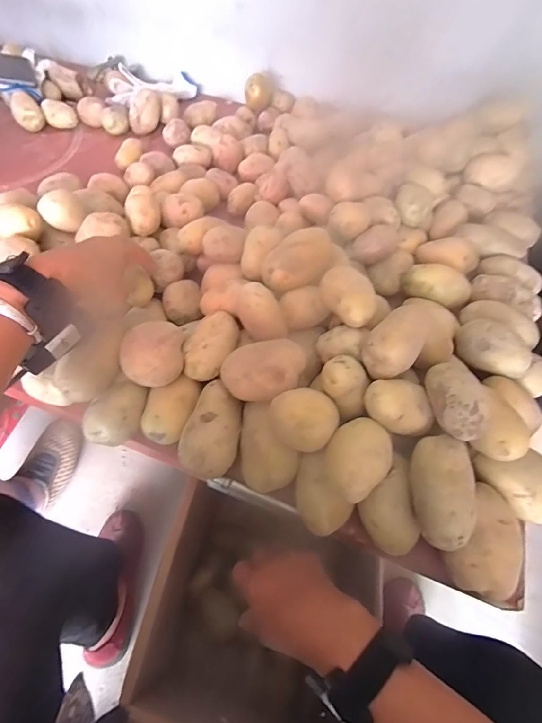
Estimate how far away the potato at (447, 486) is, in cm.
30.5
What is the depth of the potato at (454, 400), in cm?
31.7
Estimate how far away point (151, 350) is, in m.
0.347
